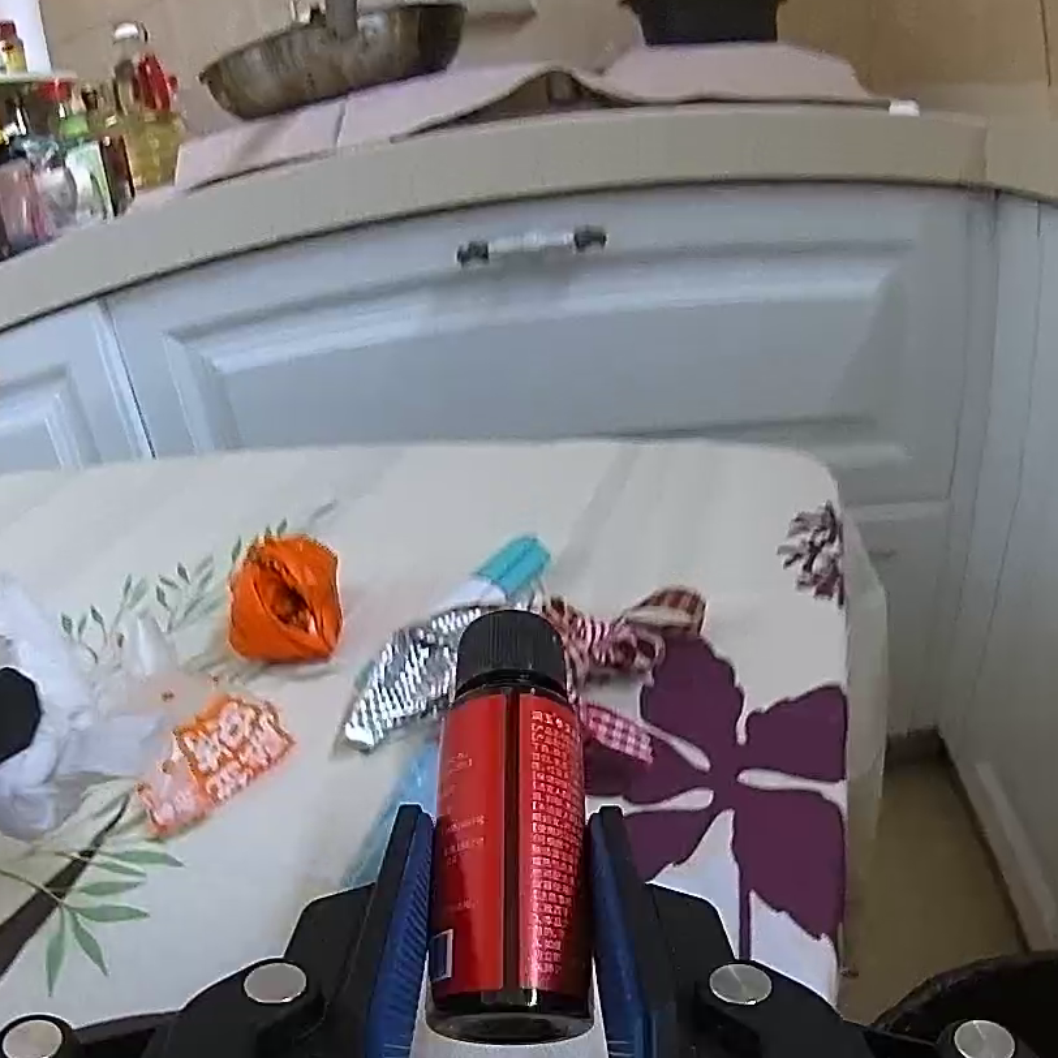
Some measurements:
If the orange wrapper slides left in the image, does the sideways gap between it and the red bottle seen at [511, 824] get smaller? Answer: no
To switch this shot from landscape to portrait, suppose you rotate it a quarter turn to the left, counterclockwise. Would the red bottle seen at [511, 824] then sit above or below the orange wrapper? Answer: above
